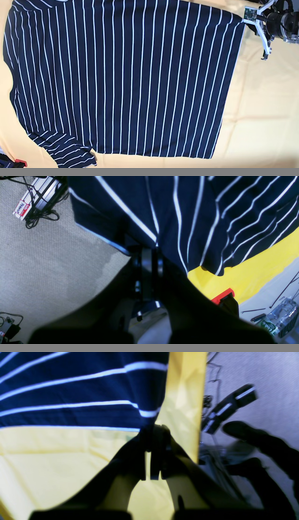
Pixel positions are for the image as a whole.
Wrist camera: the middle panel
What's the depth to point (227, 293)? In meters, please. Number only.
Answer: 0.266
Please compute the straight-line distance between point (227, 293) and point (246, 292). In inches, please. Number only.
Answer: 2.4
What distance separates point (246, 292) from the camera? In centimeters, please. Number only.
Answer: 28.9
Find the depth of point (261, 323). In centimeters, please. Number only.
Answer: 42.4
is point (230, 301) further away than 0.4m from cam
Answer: No
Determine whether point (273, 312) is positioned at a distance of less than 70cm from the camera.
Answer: Yes
